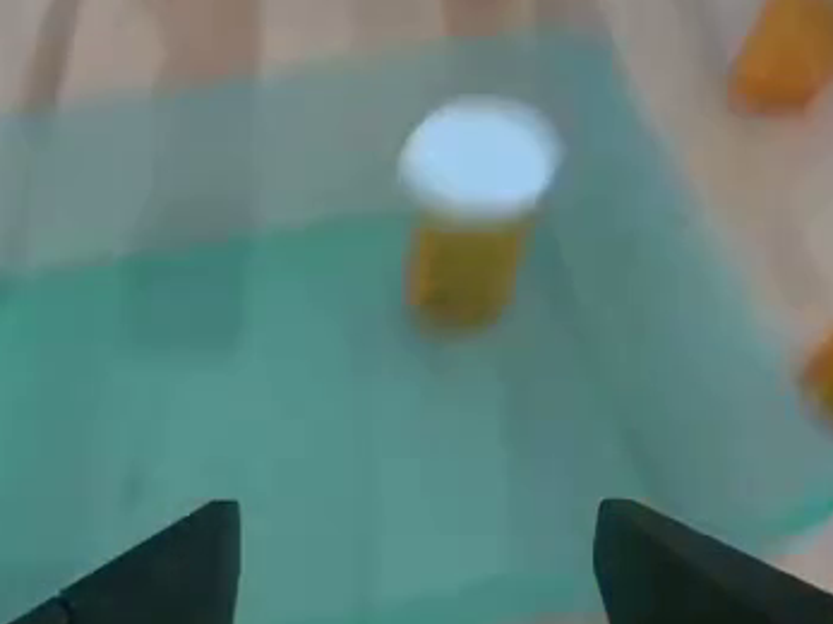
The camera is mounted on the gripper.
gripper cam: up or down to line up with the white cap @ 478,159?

up

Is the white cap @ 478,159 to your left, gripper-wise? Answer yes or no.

no

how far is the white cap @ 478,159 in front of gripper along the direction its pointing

14.8 cm

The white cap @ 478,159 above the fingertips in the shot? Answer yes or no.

yes

